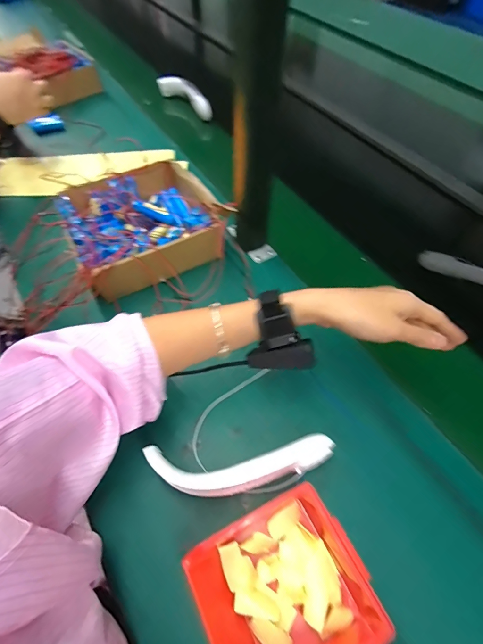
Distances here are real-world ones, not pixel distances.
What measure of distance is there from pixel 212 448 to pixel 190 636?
0.547ft

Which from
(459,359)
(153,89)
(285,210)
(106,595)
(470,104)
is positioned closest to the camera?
(106,595)

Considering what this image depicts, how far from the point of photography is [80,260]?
18.29 inches

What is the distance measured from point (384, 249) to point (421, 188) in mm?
228

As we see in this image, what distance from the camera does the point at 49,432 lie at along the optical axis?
0.239 meters

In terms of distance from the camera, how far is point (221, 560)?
0.326m

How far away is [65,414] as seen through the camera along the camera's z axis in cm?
25.4

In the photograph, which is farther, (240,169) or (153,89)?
(153,89)

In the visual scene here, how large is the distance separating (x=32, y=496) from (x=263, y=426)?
0.268 metres

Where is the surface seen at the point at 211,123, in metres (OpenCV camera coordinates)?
(-0.078, -0.507, 0.853)

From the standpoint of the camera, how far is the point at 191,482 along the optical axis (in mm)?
338

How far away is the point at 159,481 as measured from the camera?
36.4 centimetres

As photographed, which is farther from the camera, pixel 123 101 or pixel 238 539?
pixel 123 101

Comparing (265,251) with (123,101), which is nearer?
(265,251)

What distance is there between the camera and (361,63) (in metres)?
1.277

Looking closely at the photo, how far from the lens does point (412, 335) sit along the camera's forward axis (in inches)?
12.36

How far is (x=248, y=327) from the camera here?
0.323 metres

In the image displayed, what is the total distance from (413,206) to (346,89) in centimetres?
64.6

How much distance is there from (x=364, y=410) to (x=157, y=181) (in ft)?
1.691

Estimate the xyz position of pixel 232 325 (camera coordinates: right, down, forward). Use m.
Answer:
(-0.008, 0.003, 0.321)

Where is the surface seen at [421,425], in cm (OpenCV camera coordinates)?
(21.7, 12.5, 40.3)

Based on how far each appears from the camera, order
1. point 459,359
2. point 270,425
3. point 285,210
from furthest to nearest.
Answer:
1. point 285,210
2. point 459,359
3. point 270,425

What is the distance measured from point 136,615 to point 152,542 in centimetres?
5.5
